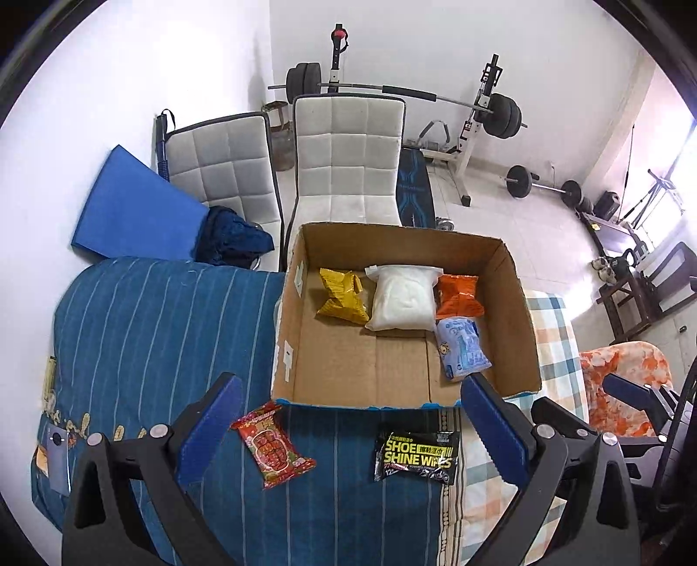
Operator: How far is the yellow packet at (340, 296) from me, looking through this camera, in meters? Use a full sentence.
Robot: Relative to the camera, the yellow packet at (340, 296) sits at a depth of 0.374 meters.
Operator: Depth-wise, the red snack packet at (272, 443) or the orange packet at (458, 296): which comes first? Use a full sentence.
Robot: From the camera's viewpoint, the closer of the red snack packet at (272, 443) and the orange packet at (458, 296) is the red snack packet.
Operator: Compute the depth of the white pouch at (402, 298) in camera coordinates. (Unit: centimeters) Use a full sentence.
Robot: The estimated depth of the white pouch at (402, 298) from the camera is 37.9 centimeters.
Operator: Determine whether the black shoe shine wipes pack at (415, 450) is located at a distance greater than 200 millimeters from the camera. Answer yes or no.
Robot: yes
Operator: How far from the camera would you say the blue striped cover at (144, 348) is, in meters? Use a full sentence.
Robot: The distance between the lens and the blue striped cover at (144, 348) is 0.351 meters.
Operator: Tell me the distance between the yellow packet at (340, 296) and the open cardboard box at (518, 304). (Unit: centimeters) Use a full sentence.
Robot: A straight line from the yellow packet at (340, 296) to the open cardboard box at (518, 304) would be 26.1 centimeters long.
